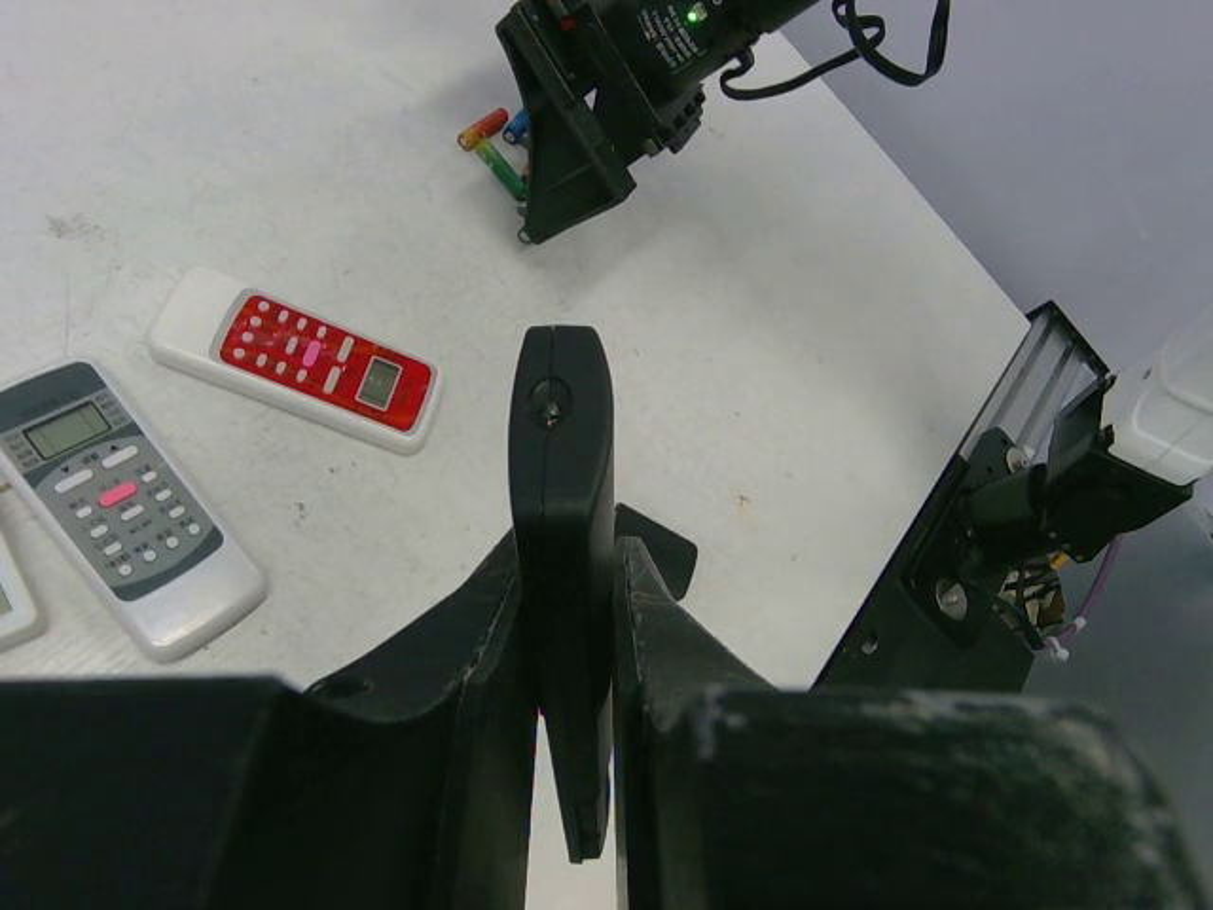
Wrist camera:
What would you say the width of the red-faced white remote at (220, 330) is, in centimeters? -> Around 5.0 cm
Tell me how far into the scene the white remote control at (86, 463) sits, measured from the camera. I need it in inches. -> Around 12.0 in
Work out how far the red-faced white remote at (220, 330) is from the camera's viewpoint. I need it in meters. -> Around 0.348 m
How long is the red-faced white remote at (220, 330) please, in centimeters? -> Around 13.1 cm
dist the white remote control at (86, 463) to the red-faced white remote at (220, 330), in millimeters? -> Around 83 mm
